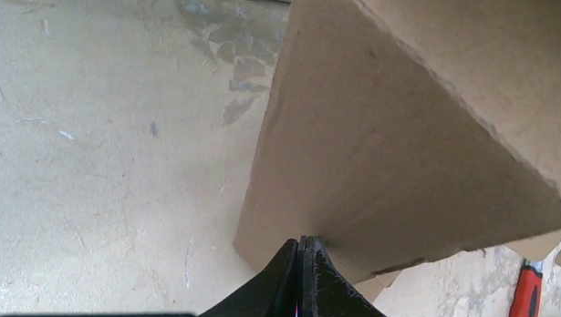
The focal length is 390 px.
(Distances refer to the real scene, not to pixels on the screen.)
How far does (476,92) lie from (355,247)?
0.076 metres

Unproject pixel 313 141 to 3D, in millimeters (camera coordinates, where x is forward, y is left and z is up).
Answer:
(102, -9, 4)

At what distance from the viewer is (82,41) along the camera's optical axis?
0.286 meters

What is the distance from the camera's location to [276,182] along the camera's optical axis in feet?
0.455

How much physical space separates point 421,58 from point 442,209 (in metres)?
0.035

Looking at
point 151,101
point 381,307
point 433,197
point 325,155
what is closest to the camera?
point 433,197

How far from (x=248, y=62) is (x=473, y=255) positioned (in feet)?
1.016

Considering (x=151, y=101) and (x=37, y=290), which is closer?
(x=37, y=290)

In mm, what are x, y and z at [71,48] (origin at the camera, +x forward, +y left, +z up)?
(282, 138, 73)

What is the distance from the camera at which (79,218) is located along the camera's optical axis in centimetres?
26.3

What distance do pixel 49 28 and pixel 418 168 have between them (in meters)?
0.283

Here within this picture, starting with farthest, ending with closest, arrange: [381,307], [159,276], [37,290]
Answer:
[381,307], [159,276], [37,290]

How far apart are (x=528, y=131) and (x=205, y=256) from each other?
0.259 metres

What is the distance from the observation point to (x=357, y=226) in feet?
0.378

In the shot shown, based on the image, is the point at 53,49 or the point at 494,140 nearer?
the point at 494,140

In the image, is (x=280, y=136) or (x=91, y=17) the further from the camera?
(x=91, y=17)

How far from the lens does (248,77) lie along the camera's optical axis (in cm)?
33.2

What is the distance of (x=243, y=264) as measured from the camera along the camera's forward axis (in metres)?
0.299

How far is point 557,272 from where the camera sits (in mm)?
462

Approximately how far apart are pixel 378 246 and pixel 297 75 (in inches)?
2.29

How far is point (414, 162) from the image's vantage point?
7.9 centimetres

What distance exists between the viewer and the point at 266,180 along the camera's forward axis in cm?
14.4

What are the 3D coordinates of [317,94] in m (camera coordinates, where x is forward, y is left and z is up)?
(0.088, -0.009, 0.014)
